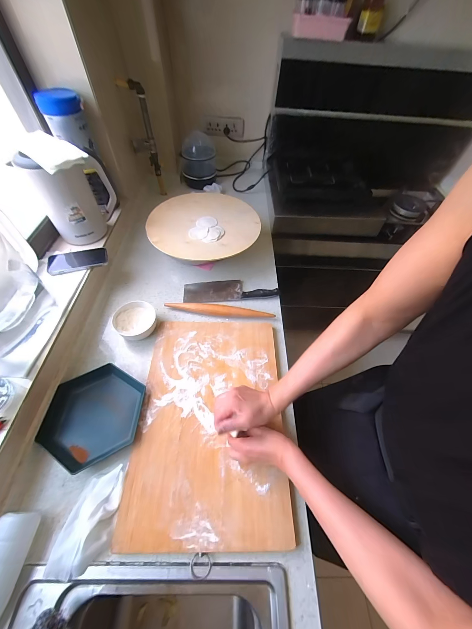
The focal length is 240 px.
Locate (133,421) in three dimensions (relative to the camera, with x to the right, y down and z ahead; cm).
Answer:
(-22.3, 23.3, 53.1)

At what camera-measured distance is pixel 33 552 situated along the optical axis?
1.352 feet

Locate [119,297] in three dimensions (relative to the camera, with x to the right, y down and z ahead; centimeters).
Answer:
(-35.1, -5.3, 73.9)

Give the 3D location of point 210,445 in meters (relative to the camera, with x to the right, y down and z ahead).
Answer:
(-0.051, 0.269, 0.501)

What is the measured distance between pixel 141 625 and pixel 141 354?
56.6 cm

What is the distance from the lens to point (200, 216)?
2.662 ft

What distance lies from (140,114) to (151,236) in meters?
0.506

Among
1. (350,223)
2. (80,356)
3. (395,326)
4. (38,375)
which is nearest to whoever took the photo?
(395,326)

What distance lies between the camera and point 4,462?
442 mm

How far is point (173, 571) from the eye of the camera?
0.404 metres

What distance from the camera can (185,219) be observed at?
796 mm

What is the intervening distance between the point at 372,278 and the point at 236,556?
1115 millimetres

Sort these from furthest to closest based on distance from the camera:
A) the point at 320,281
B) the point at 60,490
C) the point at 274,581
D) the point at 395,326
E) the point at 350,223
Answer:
the point at 320,281, the point at 350,223, the point at 60,490, the point at 274,581, the point at 395,326

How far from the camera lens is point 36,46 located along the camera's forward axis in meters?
0.618

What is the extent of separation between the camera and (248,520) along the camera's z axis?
0.438 m

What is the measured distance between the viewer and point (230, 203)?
34.45 inches

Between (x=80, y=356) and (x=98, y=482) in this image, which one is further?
(x=80, y=356)

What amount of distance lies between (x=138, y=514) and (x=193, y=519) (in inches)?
3.88

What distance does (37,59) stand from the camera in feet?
2.109

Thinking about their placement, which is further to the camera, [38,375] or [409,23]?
[409,23]

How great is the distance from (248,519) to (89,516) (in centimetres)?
28.0

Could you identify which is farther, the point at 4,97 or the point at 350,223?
the point at 350,223

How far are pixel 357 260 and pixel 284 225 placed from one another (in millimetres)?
399
